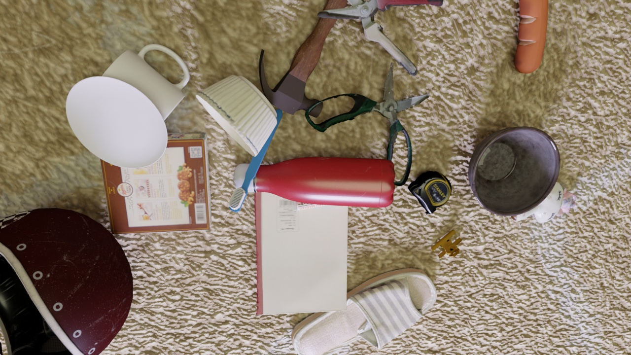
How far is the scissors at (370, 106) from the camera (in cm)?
69.5
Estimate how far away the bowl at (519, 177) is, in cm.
72.8
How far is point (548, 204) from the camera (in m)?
0.758
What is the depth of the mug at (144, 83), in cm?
61.4
